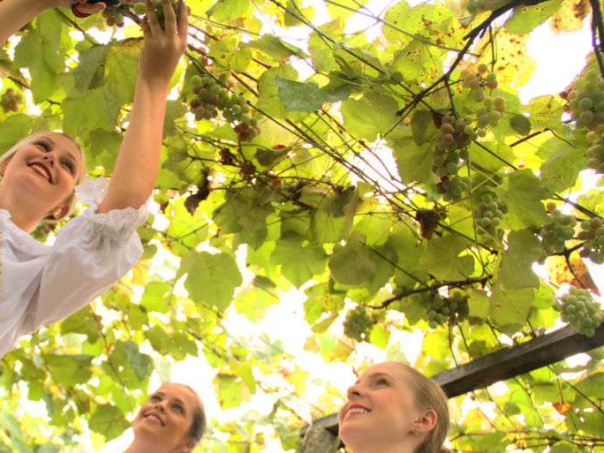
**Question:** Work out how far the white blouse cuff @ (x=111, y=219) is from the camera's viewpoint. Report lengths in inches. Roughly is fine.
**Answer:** 75 inches

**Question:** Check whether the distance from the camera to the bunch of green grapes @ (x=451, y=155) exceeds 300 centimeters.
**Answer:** no

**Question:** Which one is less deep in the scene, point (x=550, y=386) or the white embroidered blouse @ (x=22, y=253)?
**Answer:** the white embroidered blouse @ (x=22, y=253)

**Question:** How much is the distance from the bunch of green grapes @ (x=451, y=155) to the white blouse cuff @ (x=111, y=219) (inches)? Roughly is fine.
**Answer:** 28 inches

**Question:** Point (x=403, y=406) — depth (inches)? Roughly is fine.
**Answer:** 98 inches

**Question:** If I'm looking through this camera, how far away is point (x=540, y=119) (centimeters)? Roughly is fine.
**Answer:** 222 centimeters

